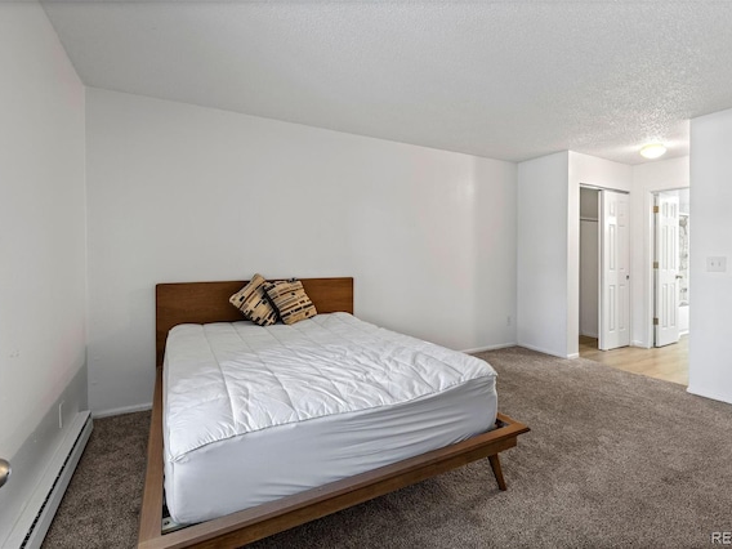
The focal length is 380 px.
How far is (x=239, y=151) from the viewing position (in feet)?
10.8

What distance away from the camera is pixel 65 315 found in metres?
2.35

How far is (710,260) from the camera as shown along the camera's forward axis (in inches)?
121

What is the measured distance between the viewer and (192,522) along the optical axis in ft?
4.05

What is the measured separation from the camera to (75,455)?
218 centimetres

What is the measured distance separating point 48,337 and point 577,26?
326 centimetres

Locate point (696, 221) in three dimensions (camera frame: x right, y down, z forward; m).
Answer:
(2.88, -0.46, 3.15)

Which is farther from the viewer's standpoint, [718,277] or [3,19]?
[718,277]

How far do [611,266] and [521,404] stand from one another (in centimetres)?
276

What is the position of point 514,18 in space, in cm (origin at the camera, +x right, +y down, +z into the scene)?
(77, -132, 191)

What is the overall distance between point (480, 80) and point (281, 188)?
6.19 ft

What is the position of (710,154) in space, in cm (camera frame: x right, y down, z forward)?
(292, -102, 305)

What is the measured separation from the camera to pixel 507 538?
5.12 feet

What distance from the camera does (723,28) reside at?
1.95 metres

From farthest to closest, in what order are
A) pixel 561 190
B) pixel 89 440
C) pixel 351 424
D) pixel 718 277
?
pixel 561 190 > pixel 718 277 > pixel 89 440 > pixel 351 424

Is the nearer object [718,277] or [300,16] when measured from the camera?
[300,16]

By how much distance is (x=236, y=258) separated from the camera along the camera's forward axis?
331cm

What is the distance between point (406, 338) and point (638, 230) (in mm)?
4084

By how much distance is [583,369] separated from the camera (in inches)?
150

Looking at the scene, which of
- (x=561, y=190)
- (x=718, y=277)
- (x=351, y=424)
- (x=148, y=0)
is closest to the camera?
(x=351, y=424)

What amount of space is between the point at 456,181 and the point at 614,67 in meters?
2.14

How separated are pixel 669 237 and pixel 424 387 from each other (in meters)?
4.97

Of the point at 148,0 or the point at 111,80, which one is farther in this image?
the point at 111,80
